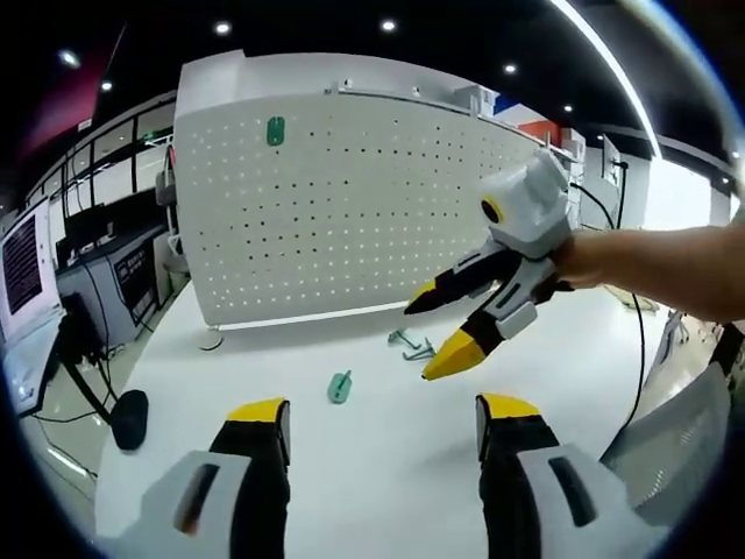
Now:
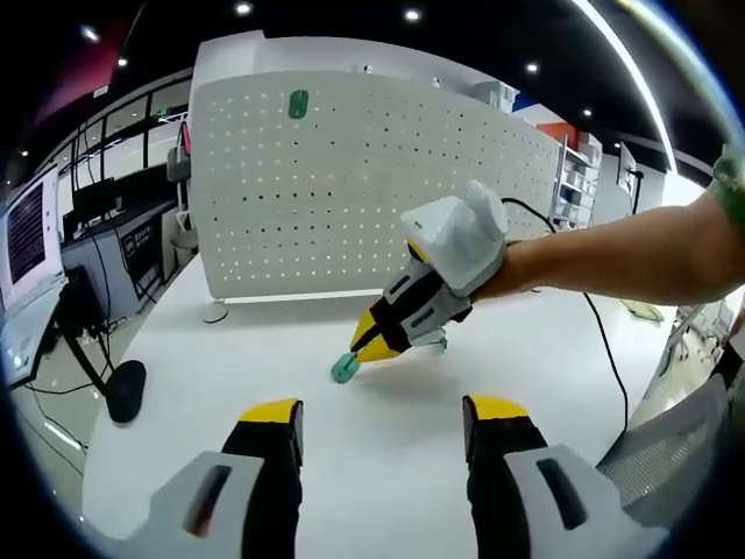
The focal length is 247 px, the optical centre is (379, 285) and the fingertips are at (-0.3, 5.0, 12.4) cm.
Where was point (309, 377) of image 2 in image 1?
[306, 399]
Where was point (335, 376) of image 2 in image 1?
[333, 397]
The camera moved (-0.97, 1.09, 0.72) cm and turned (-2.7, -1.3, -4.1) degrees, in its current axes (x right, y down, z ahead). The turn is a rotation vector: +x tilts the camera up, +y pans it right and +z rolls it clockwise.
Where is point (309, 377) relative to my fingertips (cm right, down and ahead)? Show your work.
In image 1: (306, 399)
Lens distortion: too large to triangulate
Depth by eye ≈ 26.9 cm
Right of the camera ≈ -8.3 cm
Down from the camera ≈ 10.9 cm
From the fingertips = (right, down, depth) - fingertips = (-8.3, 10.9, 26.9) - (-0.3, 5.0, 12.4) = (-8.0, 5.9, 14.5) cm
Between the fingers? no
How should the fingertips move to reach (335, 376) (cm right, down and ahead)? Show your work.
In image 1: (333, 397)
Lens distortion: small
Corrected for the turn = (333, 397) rotated by (2.7, 1.3, 4.1) degrees = (332, 380)
Shift in y = 380 - 376 = 4 px, too small to triangulate
Depth by eye ≈ 26.8 cm
Right of the camera ≈ -5.0 cm
Down from the camera ≈ 10.5 cm
From the fingertips = (right, down, depth) - fingertips = (-5.0, 10.5, 26.8) - (-0.3, 5.0, 12.4) = (-4.7, 5.5, 14.4) cm
Between the fingers? no
